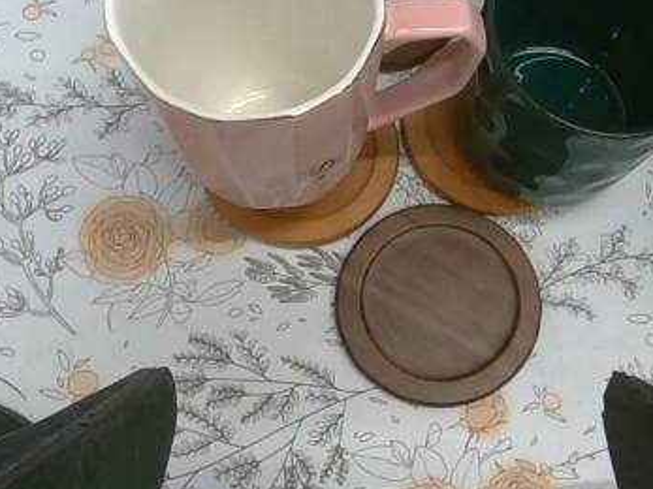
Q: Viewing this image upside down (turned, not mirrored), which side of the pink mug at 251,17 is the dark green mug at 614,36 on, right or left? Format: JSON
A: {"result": "left"}
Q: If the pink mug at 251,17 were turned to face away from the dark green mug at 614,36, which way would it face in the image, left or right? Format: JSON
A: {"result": "left"}
